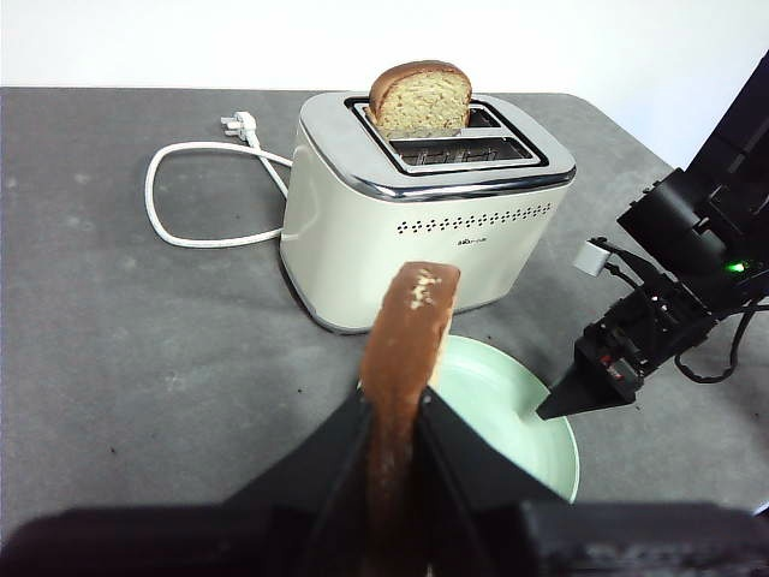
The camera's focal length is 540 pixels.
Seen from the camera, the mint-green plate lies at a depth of fifty-one centimetres.
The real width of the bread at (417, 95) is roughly six centimetres.
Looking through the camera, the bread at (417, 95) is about forty-eight centimetres away.
